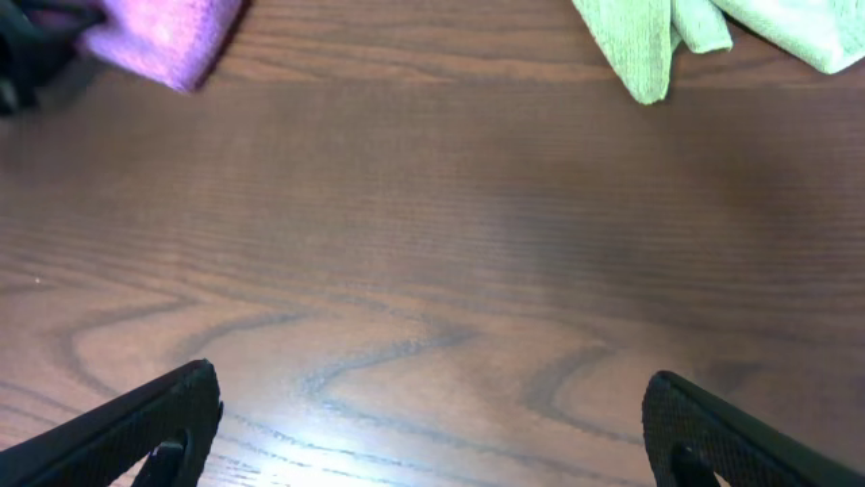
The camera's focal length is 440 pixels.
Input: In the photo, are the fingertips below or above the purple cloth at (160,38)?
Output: below
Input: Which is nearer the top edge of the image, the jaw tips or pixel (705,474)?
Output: the jaw tips
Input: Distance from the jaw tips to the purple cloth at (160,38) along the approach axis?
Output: about 30.2 cm
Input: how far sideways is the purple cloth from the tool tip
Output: 21.2 cm to the left
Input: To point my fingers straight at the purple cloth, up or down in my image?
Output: up
